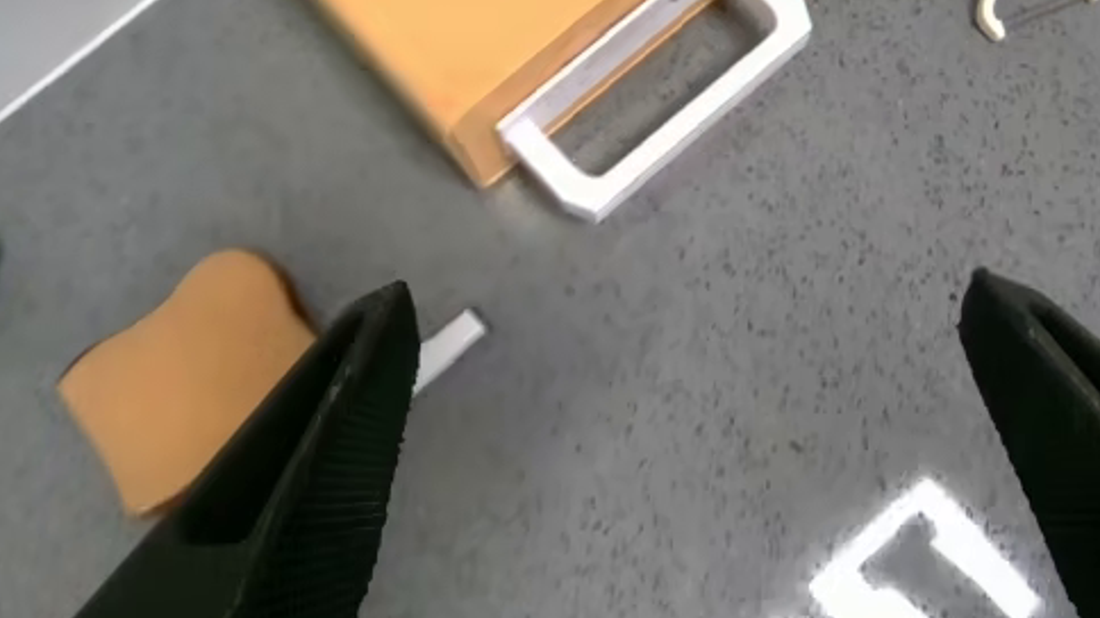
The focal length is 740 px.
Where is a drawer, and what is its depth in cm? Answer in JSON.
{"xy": [487, 17], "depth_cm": 30.5}
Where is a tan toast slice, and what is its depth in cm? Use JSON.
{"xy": [169, 380], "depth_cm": 33.6}
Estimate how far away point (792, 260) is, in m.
0.361
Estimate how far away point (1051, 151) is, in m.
0.367
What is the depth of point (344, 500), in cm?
9.0
